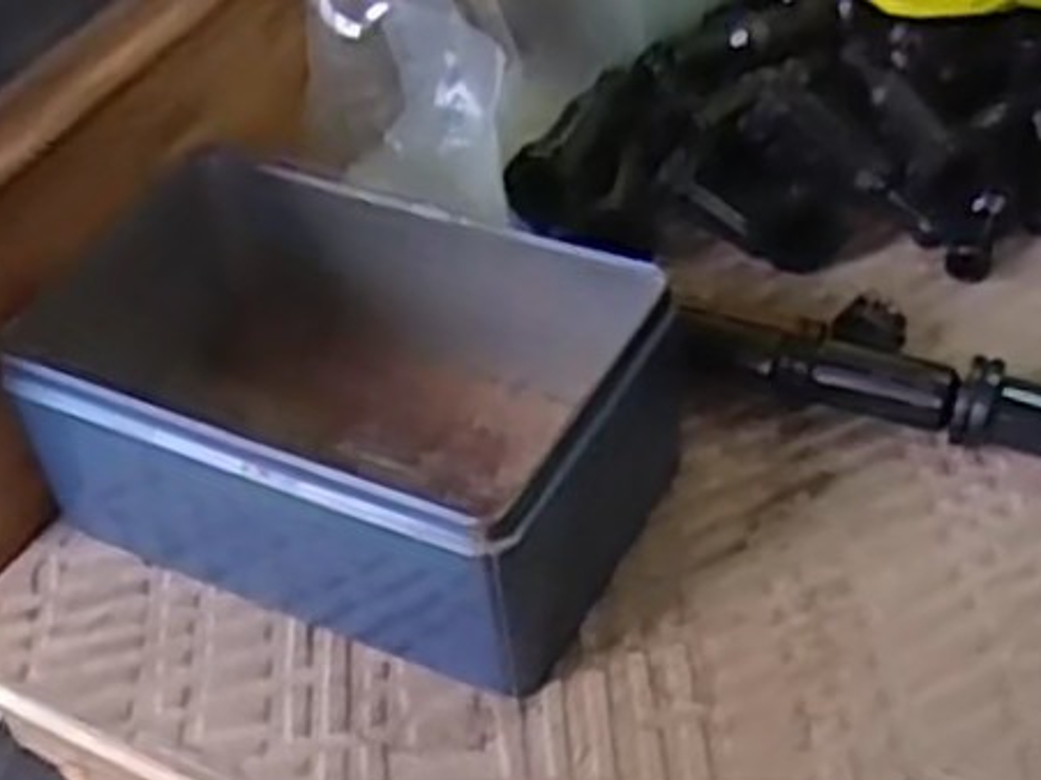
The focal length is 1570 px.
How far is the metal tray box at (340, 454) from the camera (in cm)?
40.5
